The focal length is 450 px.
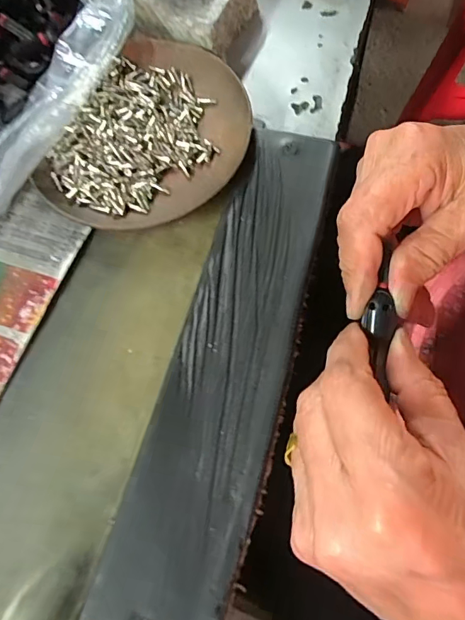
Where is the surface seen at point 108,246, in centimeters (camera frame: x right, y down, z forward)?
(-5.9, -3.7, 23.2)

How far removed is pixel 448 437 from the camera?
0.552ft

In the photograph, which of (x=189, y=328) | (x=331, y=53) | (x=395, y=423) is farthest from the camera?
(x=331, y=53)

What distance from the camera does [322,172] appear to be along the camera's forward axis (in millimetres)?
217

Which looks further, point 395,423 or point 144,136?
point 144,136

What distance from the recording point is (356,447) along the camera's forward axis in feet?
0.494

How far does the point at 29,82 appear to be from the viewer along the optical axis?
0.251 metres

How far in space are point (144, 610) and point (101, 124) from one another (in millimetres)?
208

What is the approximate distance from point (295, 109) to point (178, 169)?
0.078m

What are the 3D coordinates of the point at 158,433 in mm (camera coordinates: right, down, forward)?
(-27, 45, 204)

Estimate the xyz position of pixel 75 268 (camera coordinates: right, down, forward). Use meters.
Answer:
(-0.073, -0.026, 0.232)

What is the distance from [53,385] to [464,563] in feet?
0.563

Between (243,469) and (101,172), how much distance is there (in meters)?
0.152

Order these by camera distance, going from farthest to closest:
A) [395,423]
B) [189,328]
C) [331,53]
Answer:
[331,53], [189,328], [395,423]

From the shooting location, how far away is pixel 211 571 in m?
0.193

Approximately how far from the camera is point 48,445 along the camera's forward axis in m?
0.218

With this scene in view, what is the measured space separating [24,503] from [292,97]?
0.762 ft

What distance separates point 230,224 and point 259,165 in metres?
0.037

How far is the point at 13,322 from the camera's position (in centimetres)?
23.0

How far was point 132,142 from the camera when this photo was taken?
0.229 m

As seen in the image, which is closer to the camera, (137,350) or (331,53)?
(137,350)

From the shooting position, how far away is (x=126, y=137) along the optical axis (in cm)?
22.9
